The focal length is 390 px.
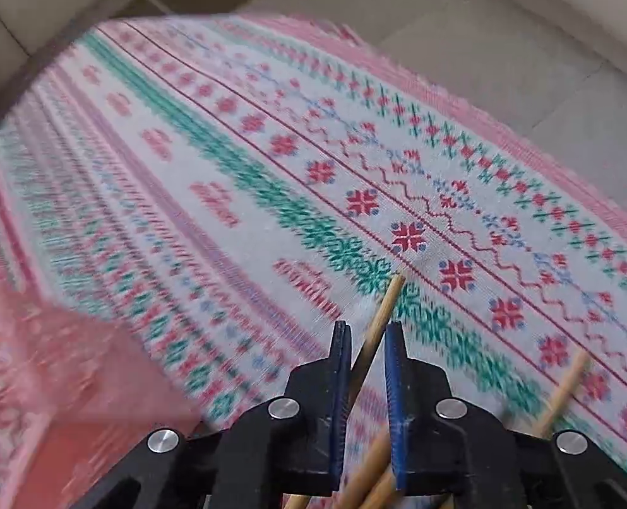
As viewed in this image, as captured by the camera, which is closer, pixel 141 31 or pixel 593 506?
pixel 593 506

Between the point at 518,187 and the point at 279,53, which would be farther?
the point at 279,53

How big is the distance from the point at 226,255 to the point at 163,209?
0.05 meters

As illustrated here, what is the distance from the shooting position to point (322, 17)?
1.995 ft

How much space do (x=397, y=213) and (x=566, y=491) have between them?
0.14 meters

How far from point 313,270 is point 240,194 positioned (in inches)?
2.29

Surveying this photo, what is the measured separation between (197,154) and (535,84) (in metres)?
0.52

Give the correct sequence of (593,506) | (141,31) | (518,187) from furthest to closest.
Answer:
1. (141,31)
2. (518,187)
3. (593,506)

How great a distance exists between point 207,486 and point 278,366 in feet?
0.31

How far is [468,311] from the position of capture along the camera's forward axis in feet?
0.51

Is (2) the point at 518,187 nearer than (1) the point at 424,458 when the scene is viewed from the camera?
No

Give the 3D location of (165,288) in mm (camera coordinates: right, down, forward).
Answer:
(-77, 18, 190)

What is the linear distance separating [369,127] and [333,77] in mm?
46

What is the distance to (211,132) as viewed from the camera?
219 millimetres

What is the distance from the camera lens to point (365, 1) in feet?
1.99

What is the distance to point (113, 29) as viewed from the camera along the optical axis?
28.6 cm

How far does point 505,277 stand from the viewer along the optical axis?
15.6cm

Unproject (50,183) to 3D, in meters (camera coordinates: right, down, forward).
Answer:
(-0.199, -0.050, 0.240)

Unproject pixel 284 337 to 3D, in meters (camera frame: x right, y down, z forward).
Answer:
(-0.013, 0.036, 0.169)

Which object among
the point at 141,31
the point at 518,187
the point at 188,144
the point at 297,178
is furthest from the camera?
the point at 141,31

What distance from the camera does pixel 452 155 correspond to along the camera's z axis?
0.18 metres

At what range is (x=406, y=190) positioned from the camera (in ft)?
0.59

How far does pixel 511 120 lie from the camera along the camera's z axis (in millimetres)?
464
